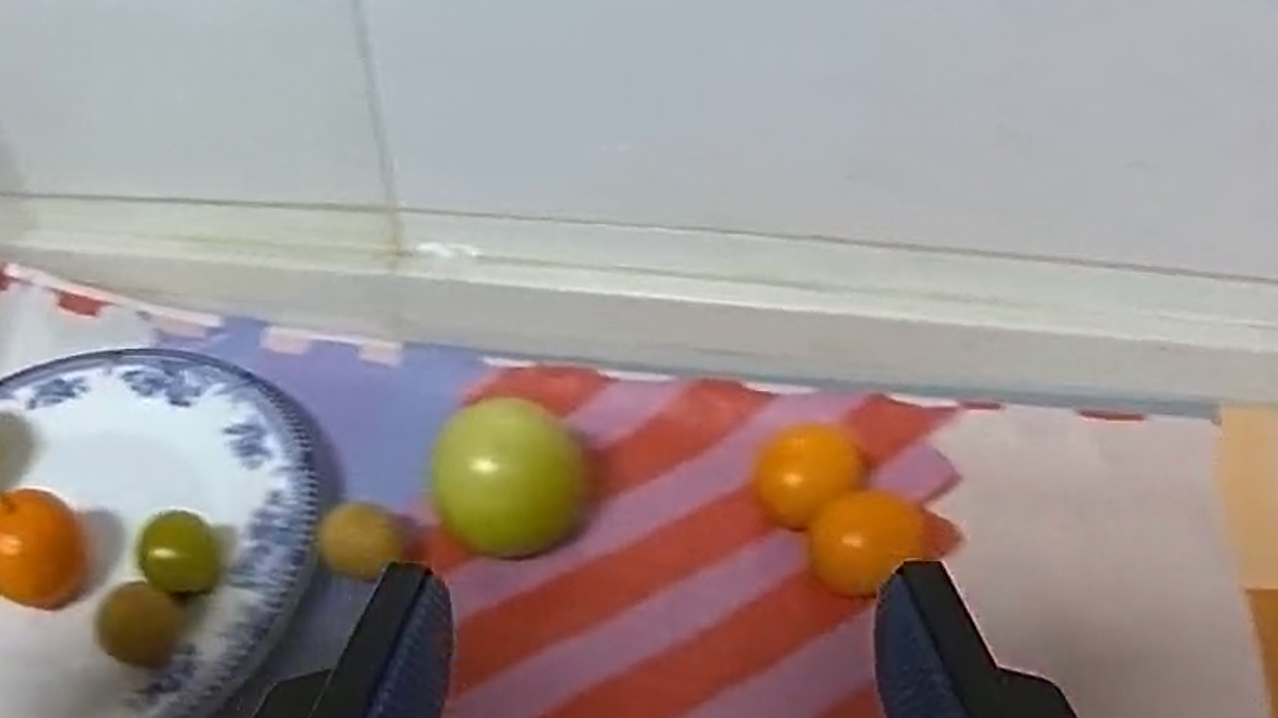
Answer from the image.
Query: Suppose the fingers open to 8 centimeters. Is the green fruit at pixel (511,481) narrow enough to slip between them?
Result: yes
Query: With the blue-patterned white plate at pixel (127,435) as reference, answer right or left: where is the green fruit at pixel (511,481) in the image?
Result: right
